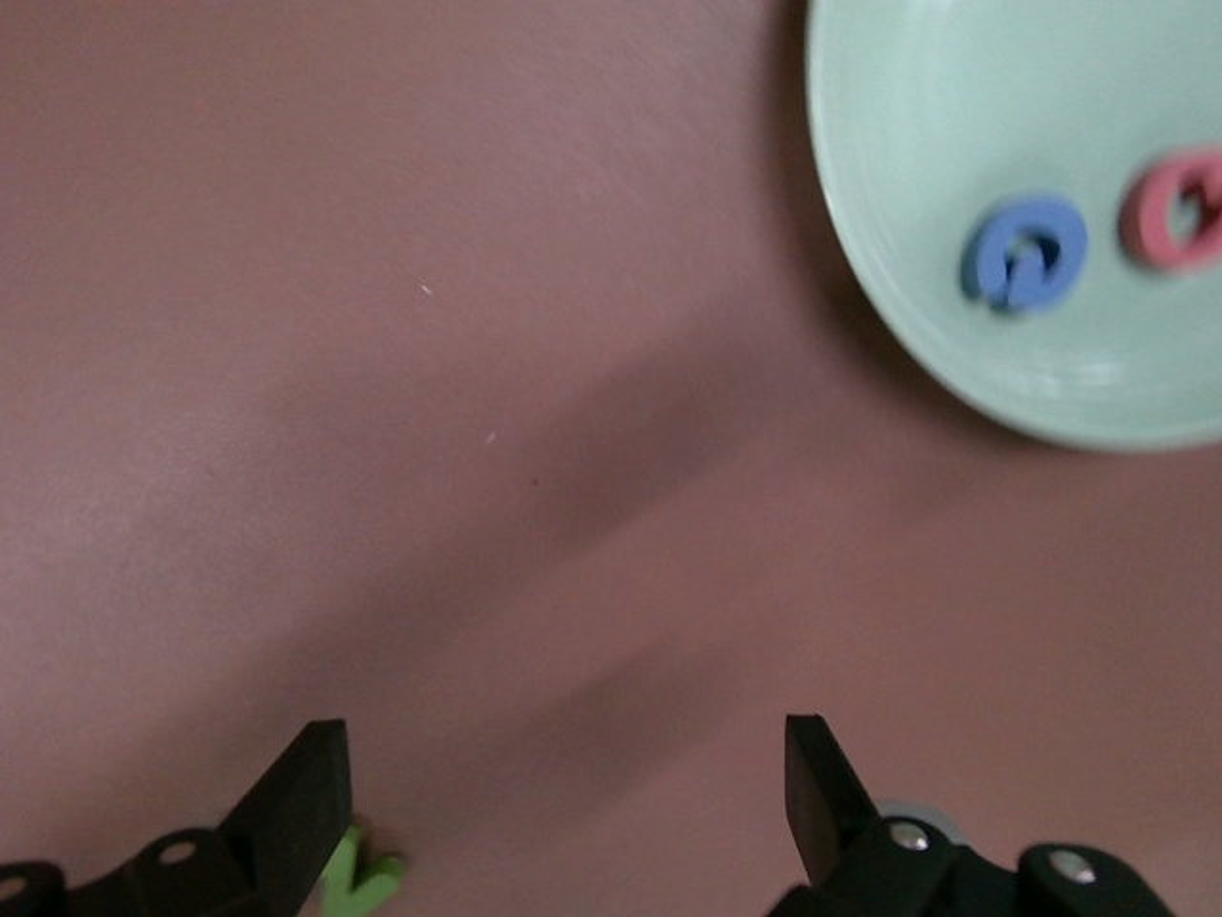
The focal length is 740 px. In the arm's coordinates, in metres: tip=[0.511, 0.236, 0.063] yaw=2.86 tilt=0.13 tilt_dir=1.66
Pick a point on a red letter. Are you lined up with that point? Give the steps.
Red letter: pixel (1177, 213)
Going straight down, the gripper lands at: (568, 603)
Offset right in the picture: about 0.176 m
Offset up in the picture: about 0.114 m
Picture right, in the arm's axes = (cos(yaw), sin(yaw)) = (cos(2.86), sin(2.86)) = (-0.961, 0.278)
Picture up, in the arm's axes = (-sin(yaw), cos(yaw)) = (-0.278, -0.961)
Move = offset right * picture right + offset up * picture up = 0.176 * (-0.961, 0.278) + 0.114 * (-0.278, -0.961) = (-0.201, -0.061) m
Goal = tip + move = (0.511, 0.236) + (-0.201, -0.061) = (0.310, 0.175) m
Distance to move = sqrt((-0.201)^2 + (-0.061)^2) = 0.210 m
Lined up (within 0.02 m)? 0.210 >= 0.02, so no
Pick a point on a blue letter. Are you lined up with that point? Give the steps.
Blue letter: pixel (1024, 256)
Going straight down, the gripper lands at: (568, 603)
Offset right in the picture: about 0.130 m
Offset up in the picture: about 0.103 m
Picture right, in the arm's axes = (cos(yaw), sin(yaw)) = (cos(2.86), sin(2.86)) = (-0.961, 0.278)
Picture up, in the arm's axes = (-sin(yaw), cos(yaw)) = (-0.278, -0.961)
Move = offset right * picture right + offset up * picture up = 0.130 * (-0.961, 0.278) + 0.103 * (-0.278, -0.961) = (-0.154, -0.063) m
Goal = tip + move = (0.511, 0.236) + (-0.154, -0.063) = (0.357, 0.173) m
Distance to move = sqrt((-0.154)^2 + (-0.063)^2) = 0.166 m
Lined up (within 0.02 m)? 0.166 >= 0.02, so no
